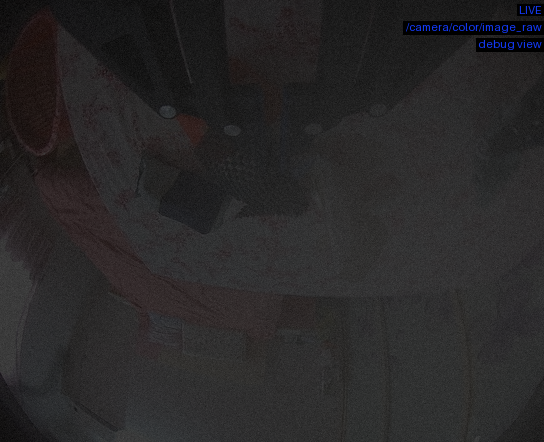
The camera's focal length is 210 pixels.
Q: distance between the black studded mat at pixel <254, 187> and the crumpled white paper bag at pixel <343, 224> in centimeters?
7.5 cm
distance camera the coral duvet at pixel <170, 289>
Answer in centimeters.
121.0 cm
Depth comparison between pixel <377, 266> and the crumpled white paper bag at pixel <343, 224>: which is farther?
Pixel <377, 266>
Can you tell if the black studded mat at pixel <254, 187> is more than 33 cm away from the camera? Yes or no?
No
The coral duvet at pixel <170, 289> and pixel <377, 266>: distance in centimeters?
129.8 cm
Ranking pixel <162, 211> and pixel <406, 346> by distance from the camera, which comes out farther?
Pixel <406, 346>
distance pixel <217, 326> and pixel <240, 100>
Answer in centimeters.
206.2 cm
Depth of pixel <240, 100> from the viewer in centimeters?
6.6 cm
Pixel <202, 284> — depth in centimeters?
105.6 cm
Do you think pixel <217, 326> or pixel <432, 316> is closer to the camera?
Pixel <432, 316>
